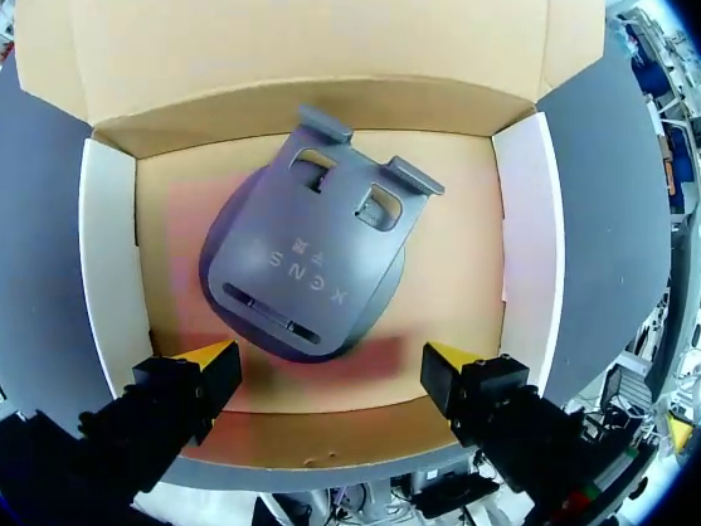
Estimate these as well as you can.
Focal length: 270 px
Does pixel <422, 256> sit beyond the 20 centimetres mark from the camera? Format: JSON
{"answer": false}
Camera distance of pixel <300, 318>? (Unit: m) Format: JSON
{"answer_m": 0.090}
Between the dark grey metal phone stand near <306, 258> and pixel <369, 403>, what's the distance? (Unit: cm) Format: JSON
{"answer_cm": 8.2}
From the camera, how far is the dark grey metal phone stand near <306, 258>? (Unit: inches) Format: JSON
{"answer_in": 3.5}
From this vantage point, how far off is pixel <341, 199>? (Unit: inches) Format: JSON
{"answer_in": 3.4}
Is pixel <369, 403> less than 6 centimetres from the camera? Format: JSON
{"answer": false}
